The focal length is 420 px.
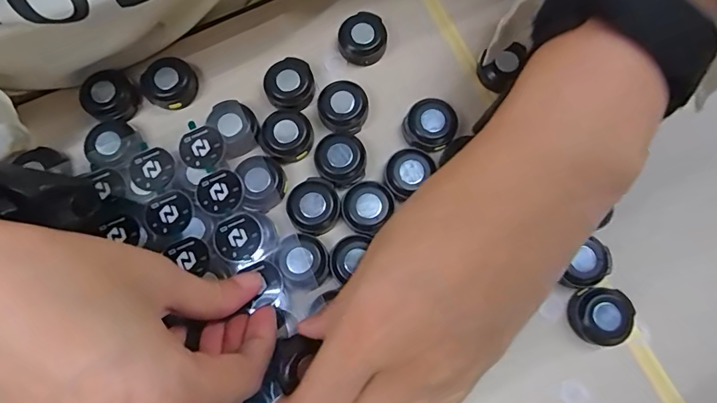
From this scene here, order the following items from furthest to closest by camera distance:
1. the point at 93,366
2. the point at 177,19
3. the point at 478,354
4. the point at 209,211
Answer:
the point at 177,19 > the point at 209,211 > the point at 478,354 > the point at 93,366

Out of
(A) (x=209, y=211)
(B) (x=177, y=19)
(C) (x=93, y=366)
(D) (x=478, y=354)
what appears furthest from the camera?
(B) (x=177, y=19)

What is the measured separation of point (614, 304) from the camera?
21.7 centimetres

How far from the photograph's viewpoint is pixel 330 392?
143mm

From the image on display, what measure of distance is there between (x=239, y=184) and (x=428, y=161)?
10.5 centimetres

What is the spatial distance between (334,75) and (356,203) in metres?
0.08

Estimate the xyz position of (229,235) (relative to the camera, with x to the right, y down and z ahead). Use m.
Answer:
(-0.069, 0.018, 0.225)

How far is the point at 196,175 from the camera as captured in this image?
0.760 ft

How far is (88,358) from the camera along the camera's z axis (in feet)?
0.42

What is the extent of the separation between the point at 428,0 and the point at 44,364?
0.876 feet

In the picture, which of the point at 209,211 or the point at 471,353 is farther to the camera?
the point at 209,211

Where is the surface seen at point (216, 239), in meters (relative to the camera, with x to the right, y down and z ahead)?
(-0.076, 0.020, 0.225)

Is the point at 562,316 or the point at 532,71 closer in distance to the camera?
the point at 532,71

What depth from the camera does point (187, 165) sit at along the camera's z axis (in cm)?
23.2

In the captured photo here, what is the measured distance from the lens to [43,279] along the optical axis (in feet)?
0.43

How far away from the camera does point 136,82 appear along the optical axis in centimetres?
25.3

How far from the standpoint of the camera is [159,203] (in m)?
0.23

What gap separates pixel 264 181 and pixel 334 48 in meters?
0.10

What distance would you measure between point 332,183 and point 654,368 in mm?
196

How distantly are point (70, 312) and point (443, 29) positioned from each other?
242mm

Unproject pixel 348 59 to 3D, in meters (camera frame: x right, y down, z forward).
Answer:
(-0.006, -0.086, 0.256)

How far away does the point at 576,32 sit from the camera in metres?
0.14
